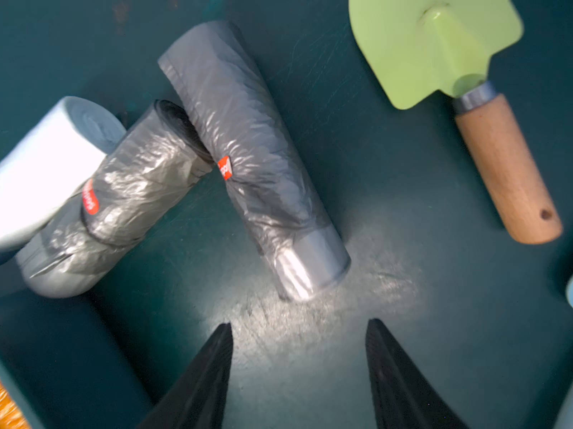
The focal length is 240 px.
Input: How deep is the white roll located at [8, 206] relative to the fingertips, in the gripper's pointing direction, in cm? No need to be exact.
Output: 8 centimeters
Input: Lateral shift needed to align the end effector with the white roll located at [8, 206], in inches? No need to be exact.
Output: left 8 inches
